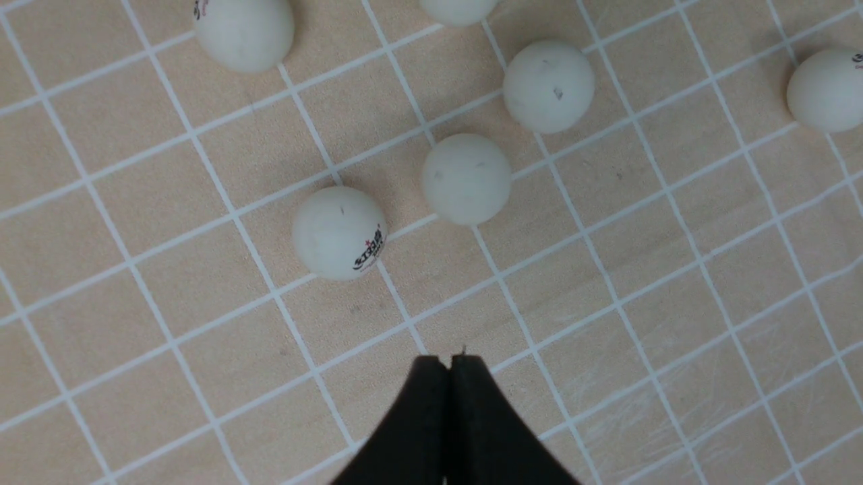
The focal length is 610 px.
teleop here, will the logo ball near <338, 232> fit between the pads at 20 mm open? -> Nope.
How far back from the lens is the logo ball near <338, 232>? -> About 240 mm.
